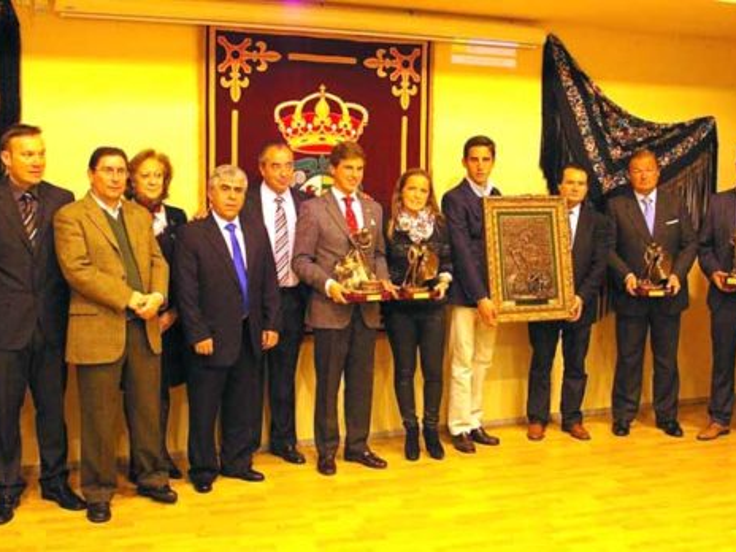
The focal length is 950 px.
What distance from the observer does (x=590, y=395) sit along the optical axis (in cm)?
565

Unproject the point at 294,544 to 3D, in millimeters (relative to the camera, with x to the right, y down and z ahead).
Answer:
(-274, 999, 3530)

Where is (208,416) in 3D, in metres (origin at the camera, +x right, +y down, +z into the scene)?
(-0.69, 0.61, 4.13)

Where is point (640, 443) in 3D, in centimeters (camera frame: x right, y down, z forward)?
(143, 88, 500)

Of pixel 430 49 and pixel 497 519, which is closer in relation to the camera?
pixel 497 519

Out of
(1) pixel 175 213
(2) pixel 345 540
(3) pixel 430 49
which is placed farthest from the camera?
(3) pixel 430 49

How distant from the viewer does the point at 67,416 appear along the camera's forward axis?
4.42m

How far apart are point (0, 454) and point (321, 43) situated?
2467 mm

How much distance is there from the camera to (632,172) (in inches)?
202

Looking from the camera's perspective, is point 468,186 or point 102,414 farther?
point 468,186

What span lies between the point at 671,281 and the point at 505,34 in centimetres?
159

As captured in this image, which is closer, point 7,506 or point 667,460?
point 7,506

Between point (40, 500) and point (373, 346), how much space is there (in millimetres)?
1615

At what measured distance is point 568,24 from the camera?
17.8 ft

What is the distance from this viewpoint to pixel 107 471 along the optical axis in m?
3.83

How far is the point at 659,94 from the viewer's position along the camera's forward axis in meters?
5.70

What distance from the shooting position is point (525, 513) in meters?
3.92

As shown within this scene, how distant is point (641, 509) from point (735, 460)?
1016 mm

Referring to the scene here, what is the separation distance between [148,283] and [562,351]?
2550mm

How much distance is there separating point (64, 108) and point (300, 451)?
2006 mm

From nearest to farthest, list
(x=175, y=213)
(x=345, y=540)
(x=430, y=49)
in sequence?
1. (x=345, y=540)
2. (x=175, y=213)
3. (x=430, y=49)

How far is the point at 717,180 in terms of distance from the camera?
588cm

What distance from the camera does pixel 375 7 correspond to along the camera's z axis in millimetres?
4867
